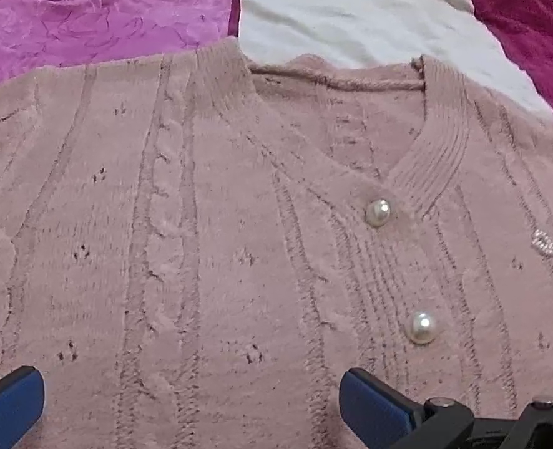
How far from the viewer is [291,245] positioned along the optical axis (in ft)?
0.693

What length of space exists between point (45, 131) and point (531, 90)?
0.408 metres

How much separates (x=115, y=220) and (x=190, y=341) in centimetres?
7.1

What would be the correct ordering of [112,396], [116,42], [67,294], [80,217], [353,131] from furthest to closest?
[116,42], [353,131], [80,217], [67,294], [112,396]

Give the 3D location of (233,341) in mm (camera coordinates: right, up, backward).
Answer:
(-16, -44, -174)

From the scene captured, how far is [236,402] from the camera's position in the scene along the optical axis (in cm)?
15.8

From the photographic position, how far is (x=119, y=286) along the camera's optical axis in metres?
0.181

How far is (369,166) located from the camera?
262mm

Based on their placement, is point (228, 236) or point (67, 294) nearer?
point (67, 294)

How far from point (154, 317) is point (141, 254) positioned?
3.3 centimetres

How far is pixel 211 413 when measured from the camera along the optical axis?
15.4 centimetres

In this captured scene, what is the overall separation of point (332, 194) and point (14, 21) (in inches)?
12.45

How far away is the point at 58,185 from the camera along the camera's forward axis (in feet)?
0.700

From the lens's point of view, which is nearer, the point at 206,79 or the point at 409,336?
the point at 409,336

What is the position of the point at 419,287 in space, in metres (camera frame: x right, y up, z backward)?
(0.065, -0.027, -0.201)

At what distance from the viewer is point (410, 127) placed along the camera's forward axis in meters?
0.296

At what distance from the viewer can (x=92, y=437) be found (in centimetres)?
14.1

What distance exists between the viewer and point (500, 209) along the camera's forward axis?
0.252 metres

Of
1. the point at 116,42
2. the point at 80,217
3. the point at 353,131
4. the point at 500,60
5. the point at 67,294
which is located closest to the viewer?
the point at 67,294

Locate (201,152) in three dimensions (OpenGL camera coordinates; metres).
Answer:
(-0.039, 0.039, -0.245)

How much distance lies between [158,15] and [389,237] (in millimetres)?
288

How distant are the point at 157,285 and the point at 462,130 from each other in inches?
9.02

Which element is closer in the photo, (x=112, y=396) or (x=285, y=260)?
(x=112, y=396)
